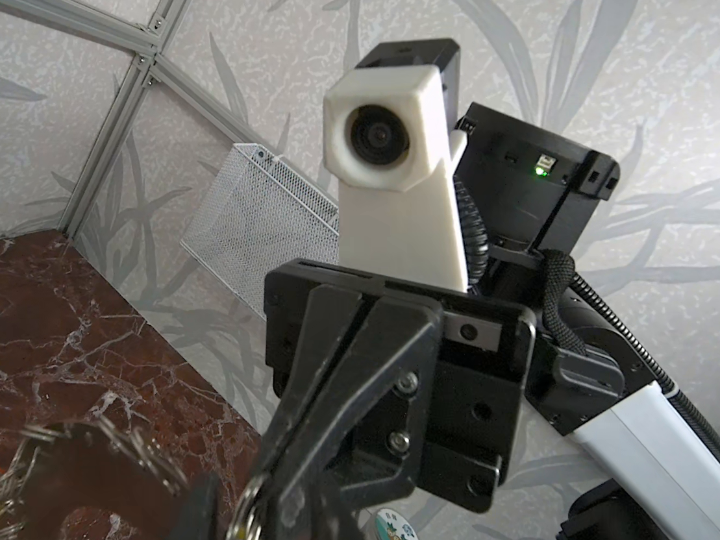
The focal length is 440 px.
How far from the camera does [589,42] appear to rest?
2.035 ft

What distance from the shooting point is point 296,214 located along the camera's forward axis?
67.6 centimetres

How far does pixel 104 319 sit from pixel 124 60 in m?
0.42

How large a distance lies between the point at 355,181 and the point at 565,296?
158mm

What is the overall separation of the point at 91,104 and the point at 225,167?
0.28 metres

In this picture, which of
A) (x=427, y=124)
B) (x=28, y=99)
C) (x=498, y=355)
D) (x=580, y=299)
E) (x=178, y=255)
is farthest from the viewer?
(x=178, y=255)

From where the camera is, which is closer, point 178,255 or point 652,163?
point 652,163

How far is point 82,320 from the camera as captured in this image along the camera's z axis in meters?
0.64

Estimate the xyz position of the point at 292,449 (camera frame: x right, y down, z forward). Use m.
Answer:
(-0.019, 0.044, 0.117)

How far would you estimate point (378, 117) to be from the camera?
0.475 feet

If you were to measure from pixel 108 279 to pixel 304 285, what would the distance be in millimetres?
809

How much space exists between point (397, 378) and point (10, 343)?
2.053ft

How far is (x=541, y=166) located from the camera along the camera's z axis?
21.8 centimetres

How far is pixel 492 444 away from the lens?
0.582 feet

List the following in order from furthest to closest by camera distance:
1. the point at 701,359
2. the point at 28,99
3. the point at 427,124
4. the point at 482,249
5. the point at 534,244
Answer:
1. the point at 701,359
2. the point at 28,99
3. the point at 534,244
4. the point at 482,249
5. the point at 427,124

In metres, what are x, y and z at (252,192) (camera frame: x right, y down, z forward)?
(-0.171, -0.113, 0.658)

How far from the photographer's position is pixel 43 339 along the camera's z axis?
22.22 inches

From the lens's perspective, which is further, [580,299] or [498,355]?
[580,299]

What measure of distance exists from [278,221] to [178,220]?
22.3cm

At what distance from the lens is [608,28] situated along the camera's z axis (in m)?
0.61

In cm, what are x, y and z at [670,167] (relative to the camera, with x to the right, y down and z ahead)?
(37.3, -12.2, 63.9)

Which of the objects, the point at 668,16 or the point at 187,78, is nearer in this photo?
the point at 668,16

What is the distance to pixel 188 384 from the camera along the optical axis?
0.71m
